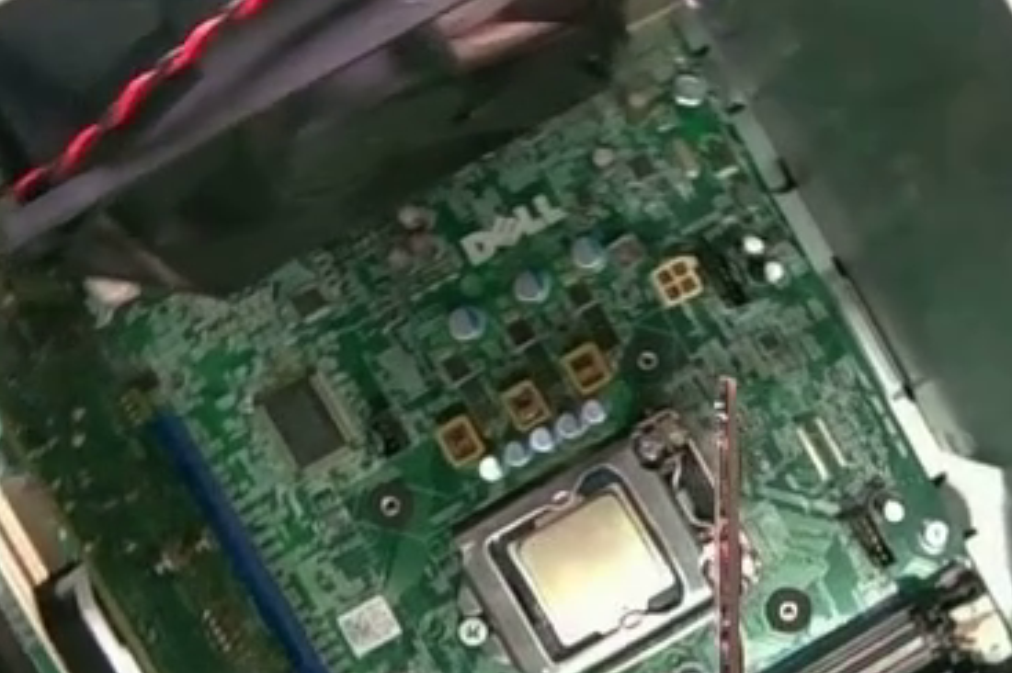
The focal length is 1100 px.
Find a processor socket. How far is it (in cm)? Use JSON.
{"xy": [580, 566], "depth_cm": 27.6}
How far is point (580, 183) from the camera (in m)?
0.28
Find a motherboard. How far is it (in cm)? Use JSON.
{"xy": [335, 544], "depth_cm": 27.8}
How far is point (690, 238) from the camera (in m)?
0.28
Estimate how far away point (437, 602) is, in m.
0.28
